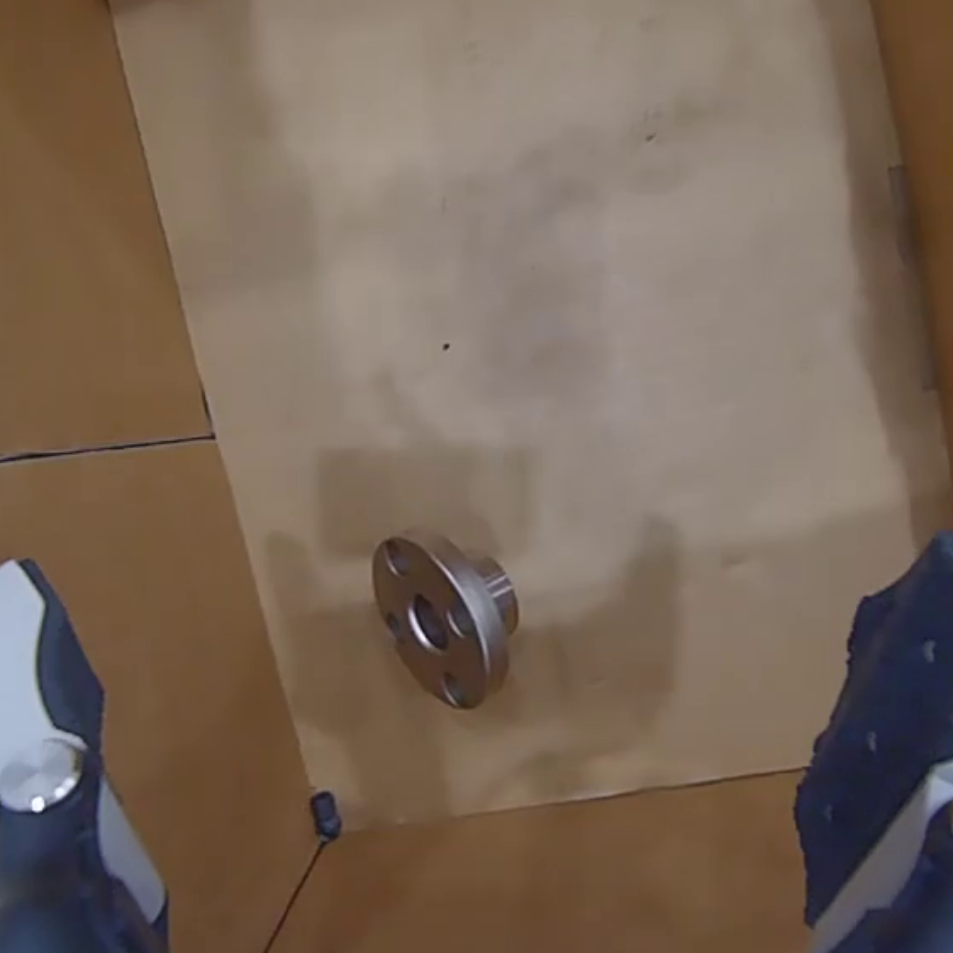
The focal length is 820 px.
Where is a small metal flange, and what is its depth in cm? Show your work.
Position in the image: (441, 616)
Edge pixels: (415, 536), (491, 695)
Size in pixels = sqrt((491 - 415)**2 + (695 - 536)**2) = 176 px
Actual size ~ 5.0 cm
Distance = focal length * actual size / size in pixels = 820 * 5.0 / 176 = 23.3 cm
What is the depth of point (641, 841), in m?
0.24
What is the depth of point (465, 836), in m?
0.26
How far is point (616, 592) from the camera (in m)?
0.26
